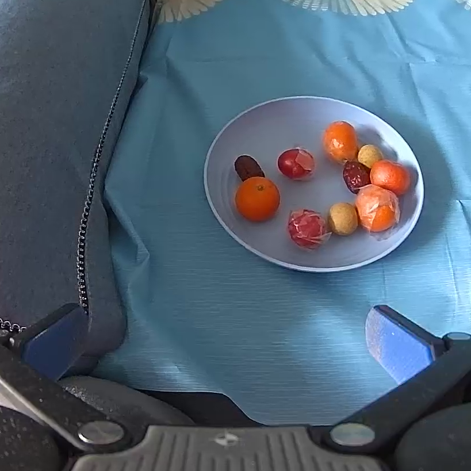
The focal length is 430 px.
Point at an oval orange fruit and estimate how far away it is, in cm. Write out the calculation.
Pixel: (256, 196)
Endpoints: (234, 199), (279, 199)
Size in pixels = 279 - 234 = 45 px
Actual size ≈ 3.8 cm
Distance from the camera = focal length × actual size / size in pixels = 430 × 3.8 / 45 = 36.3 cm
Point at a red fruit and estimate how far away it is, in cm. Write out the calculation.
Pixel: (294, 162)
Endpoints: (278, 167), (314, 160)
Size in pixels = √((314 - 278)² + (167 - 160)²) = 37 px
Actual size ≈ 3.4 cm
Distance from the camera = focal length × actual size / size in pixels = 430 × 3.4 / 37 = 39.5 cm
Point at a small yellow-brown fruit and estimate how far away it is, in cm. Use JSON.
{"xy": [342, 217], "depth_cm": 34.9}
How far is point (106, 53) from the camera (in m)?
0.422
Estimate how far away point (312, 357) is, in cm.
30.5
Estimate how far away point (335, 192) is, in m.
0.384
